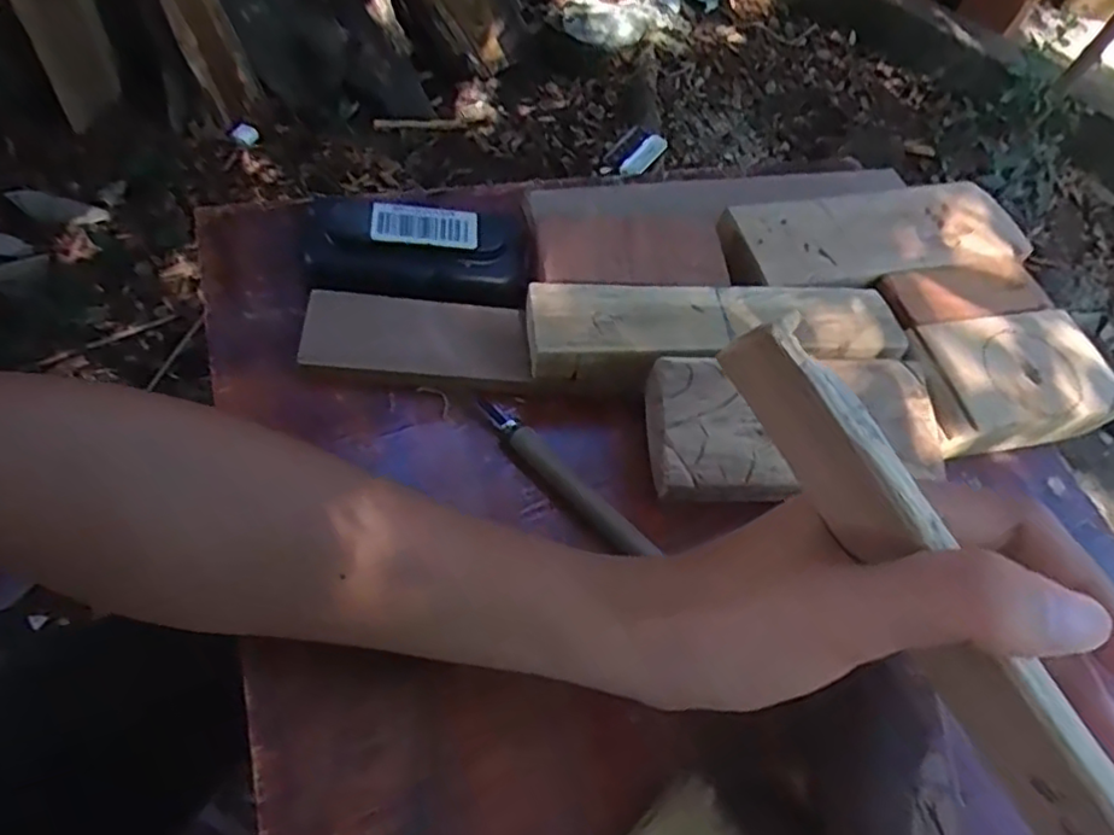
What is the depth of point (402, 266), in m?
0.349
